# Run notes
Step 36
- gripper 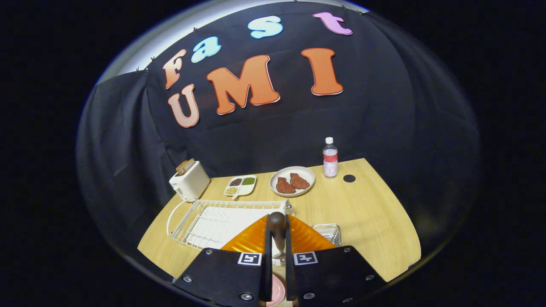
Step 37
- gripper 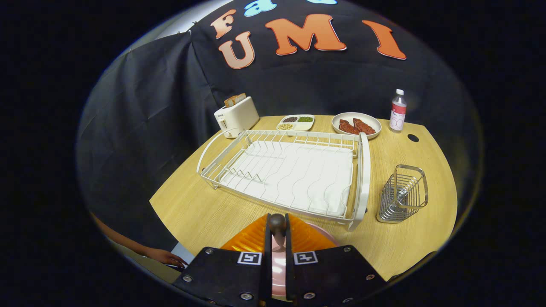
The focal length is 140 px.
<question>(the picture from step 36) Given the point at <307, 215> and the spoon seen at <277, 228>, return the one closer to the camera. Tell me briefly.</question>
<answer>The spoon seen at <277, 228> is in front.</answer>
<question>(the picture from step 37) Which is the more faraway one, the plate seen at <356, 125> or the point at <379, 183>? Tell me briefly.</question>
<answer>I think the plate seen at <356, 125>.</answer>
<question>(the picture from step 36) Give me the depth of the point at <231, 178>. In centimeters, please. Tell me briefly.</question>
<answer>Close to 73.6cm.</answer>
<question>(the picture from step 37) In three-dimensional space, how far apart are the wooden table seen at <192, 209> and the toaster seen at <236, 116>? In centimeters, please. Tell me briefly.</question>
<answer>It's about 43.9cm.</answer>
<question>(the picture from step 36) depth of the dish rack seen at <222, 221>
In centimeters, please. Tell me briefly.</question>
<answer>The depth is 43.5cm.</answer>
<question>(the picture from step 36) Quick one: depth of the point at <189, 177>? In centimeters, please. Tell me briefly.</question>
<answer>Maybe 57.2cm.</answer>
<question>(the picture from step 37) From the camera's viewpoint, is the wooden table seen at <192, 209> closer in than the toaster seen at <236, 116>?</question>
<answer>Yep.</answer>
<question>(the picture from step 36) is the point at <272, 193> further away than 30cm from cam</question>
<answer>Yep.</answer>
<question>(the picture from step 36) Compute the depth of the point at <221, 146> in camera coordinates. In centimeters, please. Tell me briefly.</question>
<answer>The depth is 77.0cm.</answer>
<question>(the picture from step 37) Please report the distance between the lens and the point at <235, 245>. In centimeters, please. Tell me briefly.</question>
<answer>About 7.9cm.</answer>
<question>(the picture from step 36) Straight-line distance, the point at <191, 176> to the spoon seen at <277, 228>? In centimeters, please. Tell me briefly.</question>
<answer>I'd say 64.1cm.</answer>
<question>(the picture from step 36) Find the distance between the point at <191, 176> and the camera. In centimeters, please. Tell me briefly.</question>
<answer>About 58.8cm from the camera.</answer>
